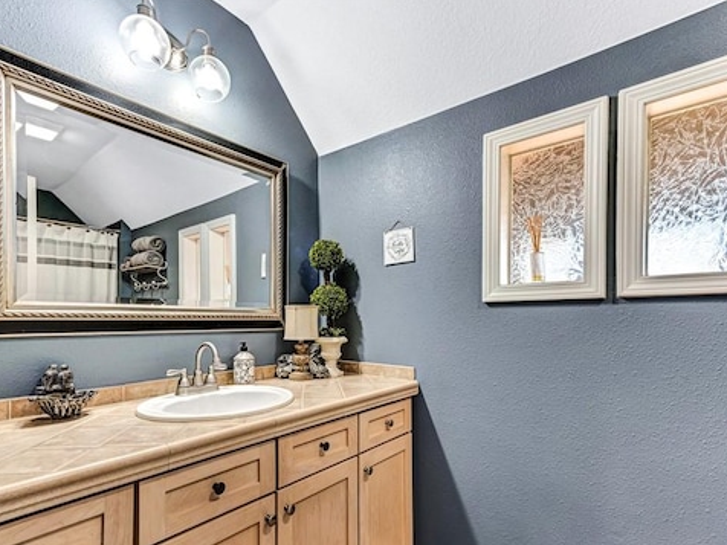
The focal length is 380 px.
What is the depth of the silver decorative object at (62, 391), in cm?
116.5
